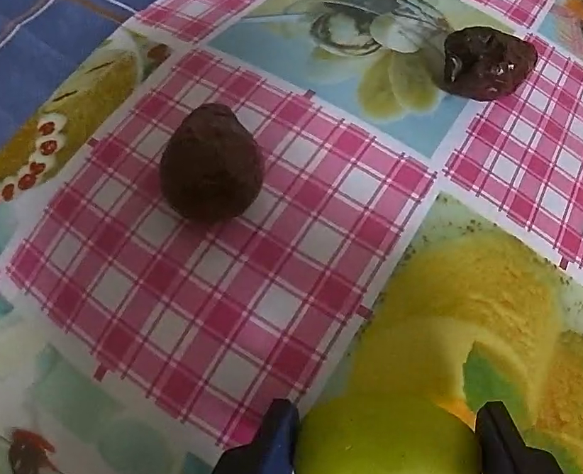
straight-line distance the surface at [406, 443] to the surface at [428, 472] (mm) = 9
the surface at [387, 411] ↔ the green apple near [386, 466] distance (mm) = 14
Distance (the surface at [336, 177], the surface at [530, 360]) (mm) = 99
